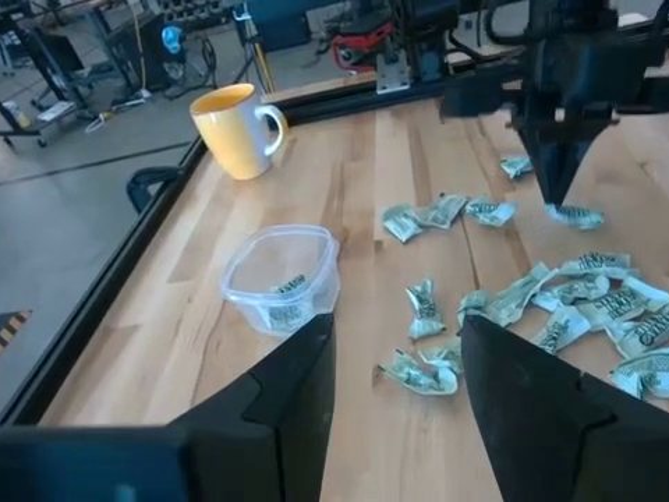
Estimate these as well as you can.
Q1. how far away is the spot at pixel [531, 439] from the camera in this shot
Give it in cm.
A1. ~7.0 cm.

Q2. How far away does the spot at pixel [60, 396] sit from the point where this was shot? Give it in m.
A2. ~0.384 m.

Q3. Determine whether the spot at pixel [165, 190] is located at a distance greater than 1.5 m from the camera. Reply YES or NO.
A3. NO.

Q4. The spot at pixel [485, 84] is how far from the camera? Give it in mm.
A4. ~332 mm.

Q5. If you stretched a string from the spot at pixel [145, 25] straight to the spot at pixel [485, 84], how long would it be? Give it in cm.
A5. ~427.5 cm.

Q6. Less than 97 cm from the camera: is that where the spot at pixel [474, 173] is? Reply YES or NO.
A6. YES.

